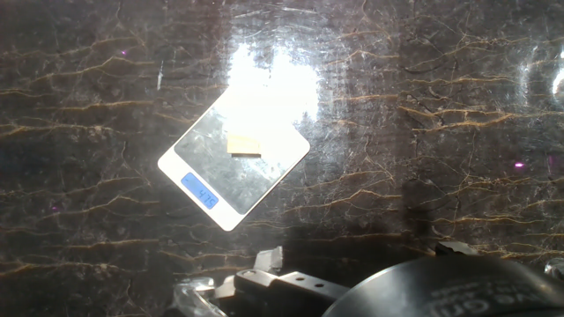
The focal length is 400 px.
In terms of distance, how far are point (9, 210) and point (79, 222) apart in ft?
0.254

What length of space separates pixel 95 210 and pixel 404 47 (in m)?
0.368

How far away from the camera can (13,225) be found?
1.405ft

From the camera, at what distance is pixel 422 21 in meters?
0.418

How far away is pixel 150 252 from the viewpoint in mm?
428

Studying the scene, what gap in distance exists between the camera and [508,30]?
0.417 metres

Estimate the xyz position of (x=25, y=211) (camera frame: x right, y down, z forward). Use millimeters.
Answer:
(-280, 54, 428)

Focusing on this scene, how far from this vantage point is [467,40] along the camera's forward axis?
0.418 m

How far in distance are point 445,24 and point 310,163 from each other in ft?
0.662

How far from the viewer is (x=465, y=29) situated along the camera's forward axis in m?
0.418

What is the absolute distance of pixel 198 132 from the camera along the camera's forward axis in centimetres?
41.3

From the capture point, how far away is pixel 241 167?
1.357ft

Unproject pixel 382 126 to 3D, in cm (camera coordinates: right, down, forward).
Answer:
(9.9, -3.7, 42.1)

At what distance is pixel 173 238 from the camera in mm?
427

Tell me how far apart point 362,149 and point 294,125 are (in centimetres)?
7.6

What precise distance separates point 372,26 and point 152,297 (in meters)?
0.370

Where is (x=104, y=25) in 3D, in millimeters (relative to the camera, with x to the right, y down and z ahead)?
(-193, -142, 421)

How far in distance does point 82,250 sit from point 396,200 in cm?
33.9
